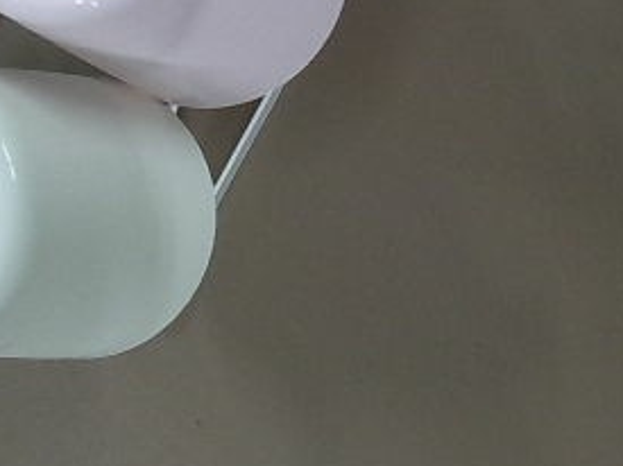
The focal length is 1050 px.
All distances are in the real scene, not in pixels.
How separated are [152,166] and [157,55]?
0.109ft

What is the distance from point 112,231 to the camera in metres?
0.233

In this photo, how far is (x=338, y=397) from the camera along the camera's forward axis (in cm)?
36.6

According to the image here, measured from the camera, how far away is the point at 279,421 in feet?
1.213

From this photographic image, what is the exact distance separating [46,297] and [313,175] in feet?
0.511

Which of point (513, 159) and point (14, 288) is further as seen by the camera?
point (513, 159)

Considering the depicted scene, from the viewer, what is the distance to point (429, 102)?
353 mm

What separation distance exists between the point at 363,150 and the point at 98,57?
141 mm

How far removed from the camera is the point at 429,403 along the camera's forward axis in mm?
361

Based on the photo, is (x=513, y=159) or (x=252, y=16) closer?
(x=252, y=16)

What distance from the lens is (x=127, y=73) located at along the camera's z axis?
0.809ft

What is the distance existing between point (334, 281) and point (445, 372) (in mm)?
49

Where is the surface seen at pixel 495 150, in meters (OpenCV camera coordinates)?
(0.062, -0.028, 0.351)

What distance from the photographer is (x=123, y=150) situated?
243 mm

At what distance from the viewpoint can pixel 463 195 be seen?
35.4 centimetres

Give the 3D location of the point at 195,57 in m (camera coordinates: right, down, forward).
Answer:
(-0.025, -0.039, 0.236)

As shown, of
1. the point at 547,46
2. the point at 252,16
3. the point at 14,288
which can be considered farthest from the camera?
the point at 547,46

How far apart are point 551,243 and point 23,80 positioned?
0.622 ft

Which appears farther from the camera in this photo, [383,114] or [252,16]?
[383,114]

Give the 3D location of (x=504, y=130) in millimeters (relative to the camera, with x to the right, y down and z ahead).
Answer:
(64, -35, 350)

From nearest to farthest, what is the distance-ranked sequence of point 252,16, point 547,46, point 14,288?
point 14,288 → point 252,16 → point 547,46

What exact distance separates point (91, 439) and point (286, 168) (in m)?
0.120

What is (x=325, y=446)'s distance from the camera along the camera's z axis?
14.48 inches
